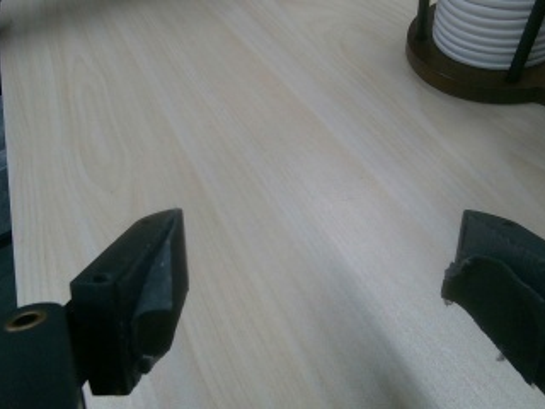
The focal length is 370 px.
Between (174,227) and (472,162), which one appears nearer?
(174,227)

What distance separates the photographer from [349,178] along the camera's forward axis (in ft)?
0.652

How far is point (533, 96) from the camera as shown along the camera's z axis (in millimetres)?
202

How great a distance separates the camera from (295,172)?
0.208 meters

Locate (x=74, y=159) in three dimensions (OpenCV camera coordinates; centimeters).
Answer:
(-13.0, -3.0, 24.7)

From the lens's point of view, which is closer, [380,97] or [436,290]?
[436,290]

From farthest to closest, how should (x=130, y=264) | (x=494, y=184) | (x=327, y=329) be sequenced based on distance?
(x=494, y=184), (x=327, y=329), (x=130, y=264)

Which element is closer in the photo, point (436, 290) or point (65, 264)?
point (436, 290)

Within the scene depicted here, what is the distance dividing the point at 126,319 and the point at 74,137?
23.3 cm

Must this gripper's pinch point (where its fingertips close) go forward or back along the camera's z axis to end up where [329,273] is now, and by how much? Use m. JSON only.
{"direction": "forward", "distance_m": 0.057}

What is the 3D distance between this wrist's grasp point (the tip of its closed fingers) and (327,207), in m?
0.080

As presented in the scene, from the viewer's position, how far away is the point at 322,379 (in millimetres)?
144

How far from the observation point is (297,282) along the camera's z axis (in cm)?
17.0

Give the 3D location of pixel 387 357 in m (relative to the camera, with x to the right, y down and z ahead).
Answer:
(0.045, 0.060, 0.144)

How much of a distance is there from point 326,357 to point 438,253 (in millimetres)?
69

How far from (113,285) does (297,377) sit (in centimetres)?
10.5

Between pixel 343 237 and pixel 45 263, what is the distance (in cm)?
15.9

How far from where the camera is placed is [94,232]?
0.209 metres

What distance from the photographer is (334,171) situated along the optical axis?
0.667 ft

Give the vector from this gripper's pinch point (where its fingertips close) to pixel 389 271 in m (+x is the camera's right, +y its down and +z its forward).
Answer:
(0.040, 0.024, 0.052)

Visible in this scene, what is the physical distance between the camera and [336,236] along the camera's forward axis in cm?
18.0

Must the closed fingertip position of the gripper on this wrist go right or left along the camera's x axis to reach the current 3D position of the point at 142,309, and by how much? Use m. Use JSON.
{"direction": "left", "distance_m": 0.038}

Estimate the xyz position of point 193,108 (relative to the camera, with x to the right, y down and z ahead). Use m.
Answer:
(-0.054, -0.066, 0.257)

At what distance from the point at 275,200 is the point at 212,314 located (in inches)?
2.64

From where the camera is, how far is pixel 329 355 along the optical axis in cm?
14.9

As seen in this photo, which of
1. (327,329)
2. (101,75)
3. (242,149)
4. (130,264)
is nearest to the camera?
(130,264)

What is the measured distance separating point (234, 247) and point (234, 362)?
5.5 centimetres
